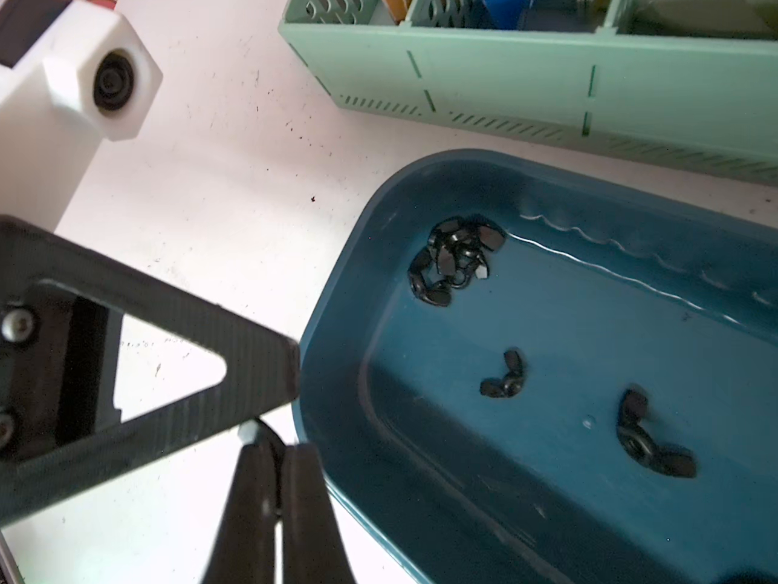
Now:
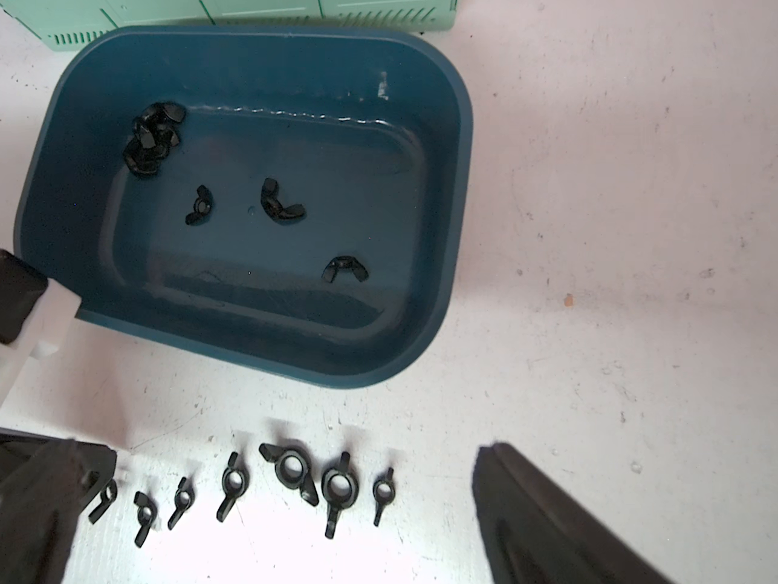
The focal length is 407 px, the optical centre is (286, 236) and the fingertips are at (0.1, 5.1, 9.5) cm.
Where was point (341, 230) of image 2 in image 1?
[770, 533]
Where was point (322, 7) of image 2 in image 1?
out of view
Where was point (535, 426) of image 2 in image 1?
out of view
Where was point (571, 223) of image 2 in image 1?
out of view
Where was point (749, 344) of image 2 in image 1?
out of view
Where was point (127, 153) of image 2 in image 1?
[413, 267]
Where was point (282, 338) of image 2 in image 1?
out of view
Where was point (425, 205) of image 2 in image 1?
out of view
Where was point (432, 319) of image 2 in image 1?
out of view
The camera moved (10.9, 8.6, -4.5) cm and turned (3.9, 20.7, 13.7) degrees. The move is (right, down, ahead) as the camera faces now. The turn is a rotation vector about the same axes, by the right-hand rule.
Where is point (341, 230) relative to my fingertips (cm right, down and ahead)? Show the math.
Match in image 1: (770, 533)
Lens distortion: small
Corrected for the turn = (770, 533) rotated by (-3.9, -20.7, -13.7) degrees = (564, 404)
Parallax in x = 564 − 341 = 223 px
Pixels from centre = 564 − 286 = 278 px
Depth = (focal length × move right − pixels from centre × move ahead) ÷ parallax = (407 × 10.9 − 278 × (-4.5)) ÷ 223 = (4436.3 − (-1251)) ÷ 223 = 5687.3 ÷ 223 = 25.5 cm
Right of the camera = (x − centre x) × depth ÷ focal length = (341 − 286) × 25.5 ÷ 407 = 3.4 cm
Down from the camera = (y − centre y) × depth ÷ focal length = (230 − 236) × 25.5 ÷ 407 = -0.4 cm
From the fingertips = (right, down, depth) − fingertips = (3.4, -0.4, 25.5) − (0.1, 5.1, 9.5) = (3.3, -5.5, 16.0) cm
Between the fingers? no
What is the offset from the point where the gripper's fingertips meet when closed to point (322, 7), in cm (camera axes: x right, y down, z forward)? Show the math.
Match in image 1: out of view, so can't triangulate
Estimated depth ≈ 26.9 cm
Right of the camera ≈ 2.4 cm
Down from the camera ≈ -14.1 cm
From the fingertips = (right, down, depth) − fingertips = (2.4, -14.1, 26.9) − (0.1, 5.1, 9.5) = (2.3, -19.2, 17.4) cm
Between the fingers? no
